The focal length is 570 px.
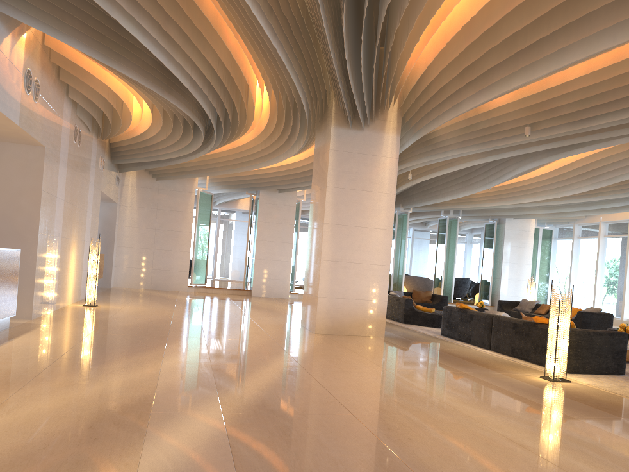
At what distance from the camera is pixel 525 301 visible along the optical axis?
642 inches

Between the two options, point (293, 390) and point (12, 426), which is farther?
point (293, 390)

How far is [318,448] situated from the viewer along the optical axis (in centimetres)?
345

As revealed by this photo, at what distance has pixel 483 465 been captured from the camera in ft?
10.9

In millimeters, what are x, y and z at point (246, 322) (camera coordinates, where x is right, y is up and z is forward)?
(-1248, -1606, 10476)

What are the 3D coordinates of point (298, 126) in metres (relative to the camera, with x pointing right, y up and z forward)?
(-0.29, 2.04, 10.77)

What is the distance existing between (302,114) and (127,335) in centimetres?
605

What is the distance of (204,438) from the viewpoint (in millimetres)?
3500

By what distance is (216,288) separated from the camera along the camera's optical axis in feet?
62.1

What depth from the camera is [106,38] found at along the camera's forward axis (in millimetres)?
7340

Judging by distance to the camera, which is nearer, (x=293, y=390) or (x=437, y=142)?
(x=293, y=390)

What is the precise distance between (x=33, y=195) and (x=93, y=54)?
2.59m

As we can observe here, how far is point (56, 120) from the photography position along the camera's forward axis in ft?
30.7

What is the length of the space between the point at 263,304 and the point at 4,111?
31.7 feet

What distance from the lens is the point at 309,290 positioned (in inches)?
405

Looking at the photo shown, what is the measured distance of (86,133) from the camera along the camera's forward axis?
39.2 ft

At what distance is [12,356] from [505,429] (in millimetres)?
4688

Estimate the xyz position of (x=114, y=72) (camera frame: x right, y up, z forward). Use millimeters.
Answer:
(-3161, 2568, 9287)

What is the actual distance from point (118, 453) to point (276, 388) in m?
2.08

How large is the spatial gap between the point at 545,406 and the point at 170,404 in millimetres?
3363

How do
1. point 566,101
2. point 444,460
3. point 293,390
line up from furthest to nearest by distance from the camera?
point 566,101 > point 293,390 > point 444,460

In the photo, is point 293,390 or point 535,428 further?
point 293,390

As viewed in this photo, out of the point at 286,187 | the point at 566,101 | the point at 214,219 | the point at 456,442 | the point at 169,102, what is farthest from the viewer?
the point at 214,219
